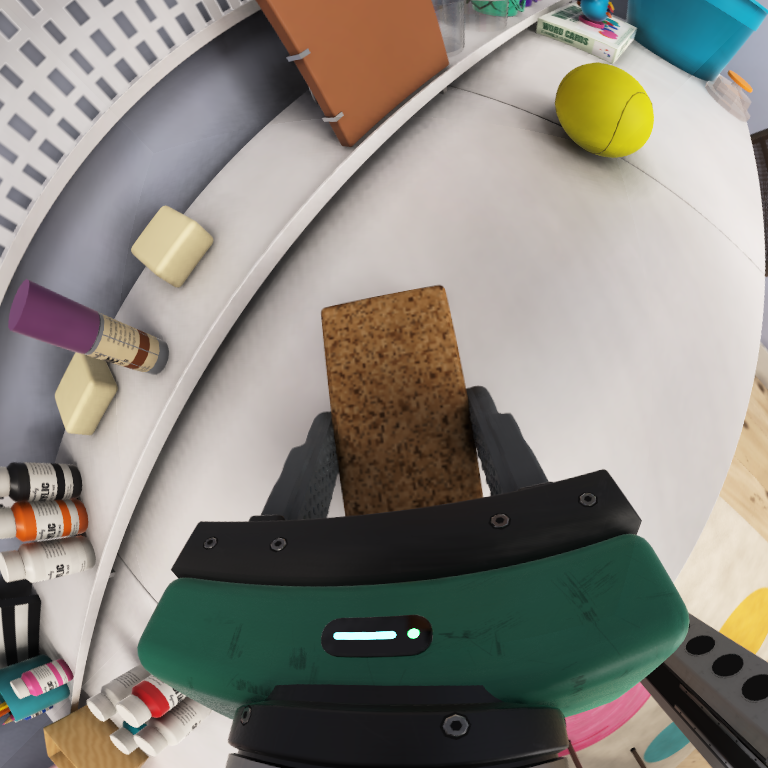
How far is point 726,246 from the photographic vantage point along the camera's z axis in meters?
0.200

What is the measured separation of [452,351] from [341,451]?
66mm

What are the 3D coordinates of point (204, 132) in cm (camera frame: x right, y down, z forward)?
(-17.0, -23.8, 23.0)

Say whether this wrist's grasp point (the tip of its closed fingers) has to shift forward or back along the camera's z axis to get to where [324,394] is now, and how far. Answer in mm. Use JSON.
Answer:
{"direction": "forward", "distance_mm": 70}

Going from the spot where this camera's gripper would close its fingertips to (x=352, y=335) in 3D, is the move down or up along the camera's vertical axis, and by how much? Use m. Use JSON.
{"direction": "up", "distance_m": 0.039}

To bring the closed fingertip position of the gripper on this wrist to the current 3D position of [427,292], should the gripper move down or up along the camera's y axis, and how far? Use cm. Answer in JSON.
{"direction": "up", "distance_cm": 5.9}

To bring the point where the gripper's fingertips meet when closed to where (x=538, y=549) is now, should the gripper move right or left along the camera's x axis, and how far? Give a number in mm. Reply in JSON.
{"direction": "right", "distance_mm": 21}

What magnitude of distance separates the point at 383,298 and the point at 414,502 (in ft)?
0.309

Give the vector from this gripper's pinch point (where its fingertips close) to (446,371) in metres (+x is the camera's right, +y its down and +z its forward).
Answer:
(0.018, -0.022, -0.016)

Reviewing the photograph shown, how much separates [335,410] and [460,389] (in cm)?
5.6

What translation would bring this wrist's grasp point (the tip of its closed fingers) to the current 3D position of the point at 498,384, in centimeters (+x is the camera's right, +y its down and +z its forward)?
(6.7, -1.6, 5.3)

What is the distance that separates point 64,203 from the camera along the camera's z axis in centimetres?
15.7

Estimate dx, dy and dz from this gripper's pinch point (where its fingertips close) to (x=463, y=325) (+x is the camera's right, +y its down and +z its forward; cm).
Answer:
(4.6, -5.6, 6.4)

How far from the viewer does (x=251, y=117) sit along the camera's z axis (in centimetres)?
25.9

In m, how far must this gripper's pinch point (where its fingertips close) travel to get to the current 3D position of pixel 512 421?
0.058

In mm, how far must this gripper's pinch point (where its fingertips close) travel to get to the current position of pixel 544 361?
117

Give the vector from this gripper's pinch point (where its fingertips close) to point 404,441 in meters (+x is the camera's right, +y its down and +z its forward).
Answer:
(0.000, 0.009, -0.018)

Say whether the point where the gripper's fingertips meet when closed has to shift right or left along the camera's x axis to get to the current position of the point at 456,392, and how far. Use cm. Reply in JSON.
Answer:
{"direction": "right", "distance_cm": 2.2}

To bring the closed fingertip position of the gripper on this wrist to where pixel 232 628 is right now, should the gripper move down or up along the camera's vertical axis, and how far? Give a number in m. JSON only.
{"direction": "down", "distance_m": 0.031}

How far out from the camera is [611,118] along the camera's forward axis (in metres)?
0.170
